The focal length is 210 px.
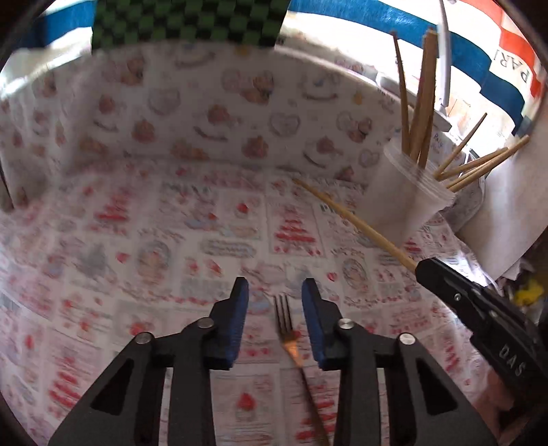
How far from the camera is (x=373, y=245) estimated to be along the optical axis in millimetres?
220

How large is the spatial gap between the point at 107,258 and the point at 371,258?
25.0 cm

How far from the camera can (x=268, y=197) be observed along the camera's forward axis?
0.223 metres

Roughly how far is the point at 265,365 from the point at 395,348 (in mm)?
87

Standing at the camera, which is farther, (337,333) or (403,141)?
(403,141)

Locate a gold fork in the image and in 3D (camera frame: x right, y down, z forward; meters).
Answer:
(291, 339), at (0.013, 0.077, 0.133)

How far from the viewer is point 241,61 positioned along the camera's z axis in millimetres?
148

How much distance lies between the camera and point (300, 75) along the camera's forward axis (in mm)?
166

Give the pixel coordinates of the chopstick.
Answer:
[352,219]

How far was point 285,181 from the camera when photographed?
0.251 metres

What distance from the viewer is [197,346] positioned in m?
0.061

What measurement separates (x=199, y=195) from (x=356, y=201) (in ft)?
0.655

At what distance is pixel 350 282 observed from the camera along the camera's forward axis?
17.9 centimetres

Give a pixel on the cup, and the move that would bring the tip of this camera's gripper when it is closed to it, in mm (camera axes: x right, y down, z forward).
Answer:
(404, 202), offset (128, -60, 44)

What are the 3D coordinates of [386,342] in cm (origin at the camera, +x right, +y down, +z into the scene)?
(4.6, 4.6, 6.7)

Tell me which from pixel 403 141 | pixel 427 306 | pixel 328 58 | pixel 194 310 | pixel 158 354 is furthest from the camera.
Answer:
pixel 328 58

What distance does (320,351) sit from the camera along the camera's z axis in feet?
0.222

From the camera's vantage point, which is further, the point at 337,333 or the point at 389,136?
the point at 389,136

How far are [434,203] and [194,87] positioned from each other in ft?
0.842

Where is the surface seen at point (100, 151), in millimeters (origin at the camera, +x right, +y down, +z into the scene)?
(-211, -95, 180)
